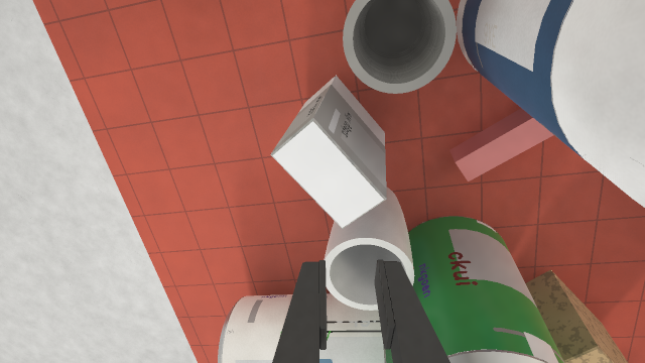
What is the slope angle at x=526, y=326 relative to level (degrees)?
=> 90
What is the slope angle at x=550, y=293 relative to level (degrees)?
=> 90
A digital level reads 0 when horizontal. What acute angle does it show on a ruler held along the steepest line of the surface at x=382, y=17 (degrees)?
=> 0
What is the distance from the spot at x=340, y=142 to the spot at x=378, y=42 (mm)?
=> 82
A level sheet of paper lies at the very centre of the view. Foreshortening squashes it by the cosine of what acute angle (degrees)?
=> 27
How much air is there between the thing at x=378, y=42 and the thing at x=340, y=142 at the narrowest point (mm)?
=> 20
